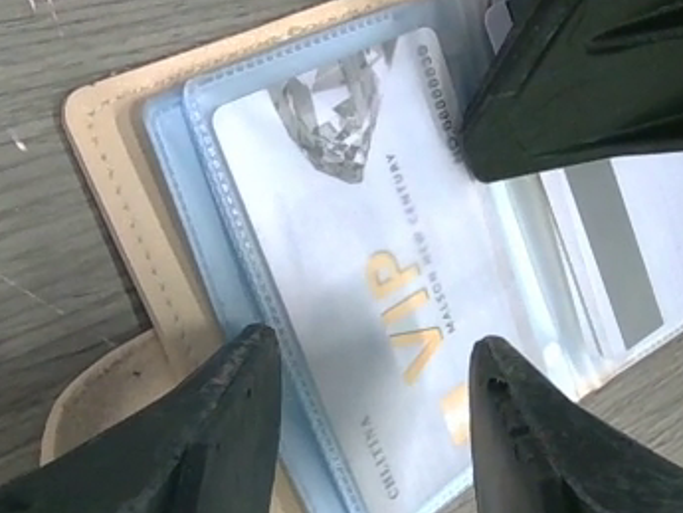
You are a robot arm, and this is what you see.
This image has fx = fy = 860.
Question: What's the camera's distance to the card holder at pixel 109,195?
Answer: 14.1 centimeters

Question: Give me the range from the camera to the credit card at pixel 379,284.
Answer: 16.4 centimeters

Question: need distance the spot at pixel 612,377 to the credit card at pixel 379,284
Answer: 7.9 centimeters

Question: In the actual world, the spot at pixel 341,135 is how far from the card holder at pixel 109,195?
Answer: 4.3 centimeters

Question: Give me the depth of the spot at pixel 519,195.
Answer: 18.0 centimeters

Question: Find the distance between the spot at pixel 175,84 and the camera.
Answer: 14.5 centimeters

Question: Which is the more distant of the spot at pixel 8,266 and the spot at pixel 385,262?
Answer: the spot at pixel 385,262

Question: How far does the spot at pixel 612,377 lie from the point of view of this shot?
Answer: 20.9 centimeters

